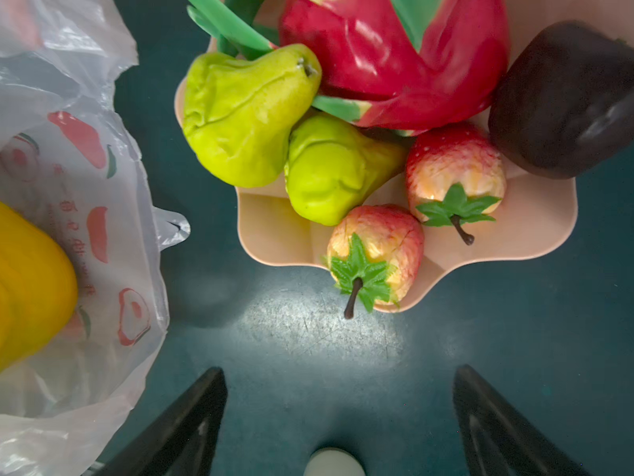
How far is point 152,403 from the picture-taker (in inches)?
13.10

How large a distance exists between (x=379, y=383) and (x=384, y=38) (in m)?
0.251

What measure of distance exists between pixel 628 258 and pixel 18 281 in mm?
496

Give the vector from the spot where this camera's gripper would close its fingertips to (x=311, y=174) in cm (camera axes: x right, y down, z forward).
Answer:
(-1.2, -8.4, 5.8)

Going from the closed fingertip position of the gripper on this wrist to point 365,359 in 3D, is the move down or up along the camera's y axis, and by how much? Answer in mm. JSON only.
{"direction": "down", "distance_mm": 56}

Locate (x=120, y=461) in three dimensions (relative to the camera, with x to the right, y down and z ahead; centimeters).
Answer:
(-4.4, 4.7, 6.3)

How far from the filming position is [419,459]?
253 mm

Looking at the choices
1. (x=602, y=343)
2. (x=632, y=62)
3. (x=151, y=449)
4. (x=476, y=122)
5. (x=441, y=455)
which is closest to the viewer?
(x=151, y=449)

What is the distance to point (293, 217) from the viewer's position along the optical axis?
194mm

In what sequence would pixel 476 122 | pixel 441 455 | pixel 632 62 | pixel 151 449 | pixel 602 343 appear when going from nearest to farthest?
pixel 151 449, pixel 632 62, pixel 476 122, pixel 602 343, pixel 441 455

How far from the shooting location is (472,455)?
8.7cm

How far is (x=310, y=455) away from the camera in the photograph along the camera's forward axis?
0.934 ft

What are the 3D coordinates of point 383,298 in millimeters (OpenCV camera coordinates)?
(35, 29, 137)

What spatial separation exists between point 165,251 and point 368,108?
0.827 feet

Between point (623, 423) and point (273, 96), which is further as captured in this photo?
point (623, 423)

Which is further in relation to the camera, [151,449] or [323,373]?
[323,373]

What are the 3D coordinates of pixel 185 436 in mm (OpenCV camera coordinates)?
(-37, 53, 78)

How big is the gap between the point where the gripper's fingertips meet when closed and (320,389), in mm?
196

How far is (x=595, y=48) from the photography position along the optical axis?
98 millimetres

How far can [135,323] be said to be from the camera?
284 mm

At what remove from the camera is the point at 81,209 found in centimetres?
28.9

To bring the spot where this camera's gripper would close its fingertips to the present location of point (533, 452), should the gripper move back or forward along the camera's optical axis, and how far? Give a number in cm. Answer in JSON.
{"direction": "back", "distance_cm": 3.4}

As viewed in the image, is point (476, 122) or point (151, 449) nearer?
point (151, 449)

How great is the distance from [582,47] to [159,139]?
30.8cm

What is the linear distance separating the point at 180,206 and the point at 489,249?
0.271m

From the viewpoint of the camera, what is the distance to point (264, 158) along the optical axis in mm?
147

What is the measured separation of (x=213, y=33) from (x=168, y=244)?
0.191m
